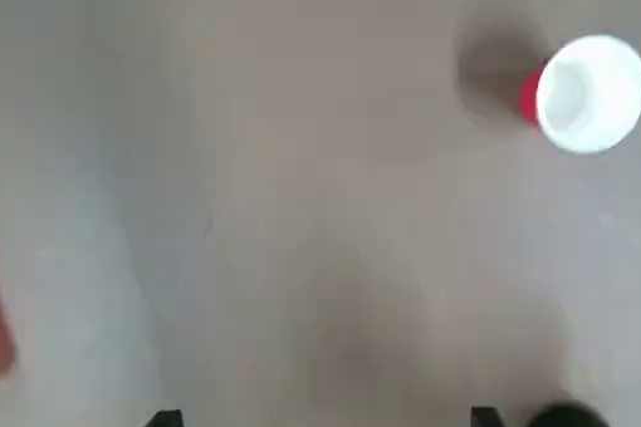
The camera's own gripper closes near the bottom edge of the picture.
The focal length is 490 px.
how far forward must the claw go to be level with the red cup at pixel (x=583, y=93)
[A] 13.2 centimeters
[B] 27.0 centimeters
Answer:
B
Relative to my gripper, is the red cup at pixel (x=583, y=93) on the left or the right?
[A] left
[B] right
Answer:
B
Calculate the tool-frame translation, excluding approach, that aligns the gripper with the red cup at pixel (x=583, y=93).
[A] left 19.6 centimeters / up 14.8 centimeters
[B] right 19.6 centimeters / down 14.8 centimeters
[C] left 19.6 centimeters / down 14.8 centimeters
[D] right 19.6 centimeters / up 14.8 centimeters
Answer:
D
